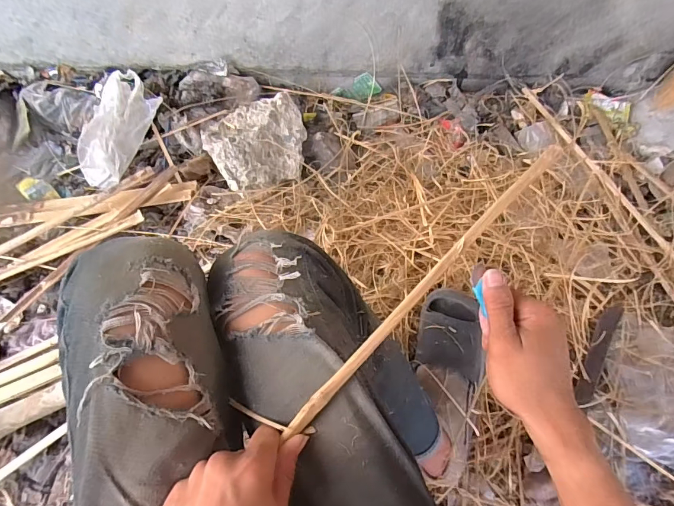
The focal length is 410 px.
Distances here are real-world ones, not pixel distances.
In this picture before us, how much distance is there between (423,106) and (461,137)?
0.120 meters

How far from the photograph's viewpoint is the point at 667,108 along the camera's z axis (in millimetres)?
1015

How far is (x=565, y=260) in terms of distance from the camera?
842 mm

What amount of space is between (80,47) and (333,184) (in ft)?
2.165

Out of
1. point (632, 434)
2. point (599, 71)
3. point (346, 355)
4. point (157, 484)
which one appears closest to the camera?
point (157, 484)

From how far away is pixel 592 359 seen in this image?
0.760 meters

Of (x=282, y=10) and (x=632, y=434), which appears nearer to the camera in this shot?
(x=632, y=434)

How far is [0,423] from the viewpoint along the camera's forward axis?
643mm

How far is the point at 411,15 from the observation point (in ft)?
2.942

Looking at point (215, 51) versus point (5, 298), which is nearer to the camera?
point (5, 298)

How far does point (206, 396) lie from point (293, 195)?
57.9 centimetres

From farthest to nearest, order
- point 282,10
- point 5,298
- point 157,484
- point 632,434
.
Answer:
point 282,10
point 5,298
point 632,434
point 157,484

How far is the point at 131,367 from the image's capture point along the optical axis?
309 mm

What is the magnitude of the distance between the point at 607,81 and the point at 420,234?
70.2 cm

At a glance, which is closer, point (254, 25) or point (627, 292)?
point (627, 292)

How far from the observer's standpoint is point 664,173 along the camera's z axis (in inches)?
38.73

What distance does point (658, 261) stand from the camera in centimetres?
84.8

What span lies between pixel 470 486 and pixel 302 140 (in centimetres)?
73.9

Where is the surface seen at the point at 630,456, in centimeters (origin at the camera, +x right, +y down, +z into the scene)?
(49.9, 34.6, 69.8)

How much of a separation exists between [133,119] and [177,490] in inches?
31.22

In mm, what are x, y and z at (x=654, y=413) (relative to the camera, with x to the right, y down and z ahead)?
(563, 285, 727)

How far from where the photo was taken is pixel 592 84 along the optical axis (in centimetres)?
106.1

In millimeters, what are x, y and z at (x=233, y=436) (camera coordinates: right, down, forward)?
(-95, 168, 375)
